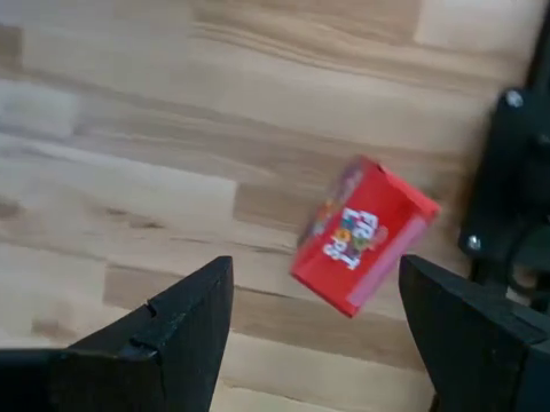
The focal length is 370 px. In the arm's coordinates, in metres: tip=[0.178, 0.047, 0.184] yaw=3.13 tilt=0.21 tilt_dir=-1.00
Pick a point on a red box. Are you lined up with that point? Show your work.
Red box: pixel (374, 216)
Spot straight below the gripper: (326, 211)
Offset right in the picture ~ 0.023 m
Offset up in the picture ~ 0.000 m
Picture right, in the arm's axes = (cos(yaw), sin(yaw)) = (cos(3.13), sin(3.13)) = (-1.000, 0.012)
Picture up, in the arm's axes = (-sin(yaw), cos(yaw)) = (-0.012, -1.000)
Move = offset right * picture right + offset up * picture up = 0.023 * (-1.000, 0.012) + 0.000 * (-0.012, -1.000) = (-0.023, 0.000) m
New position = tip + move = (0.178, 0.047) + (-0.023, 0.000) = (0.155, 0.047) m
Length of the move = sqrt((-0.023)**2 + 0.000**2) = 0.023 m
Lined up (within 0.02 m)? 0.023 >= 0.02, so no
